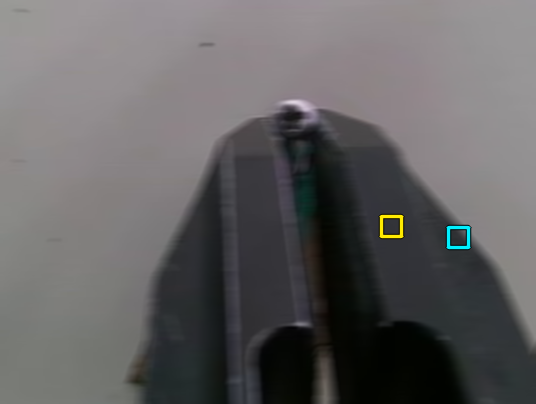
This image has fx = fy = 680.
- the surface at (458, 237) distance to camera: 7.2 cm
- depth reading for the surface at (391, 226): 7.0 cm
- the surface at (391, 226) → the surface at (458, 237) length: 0.7 cm
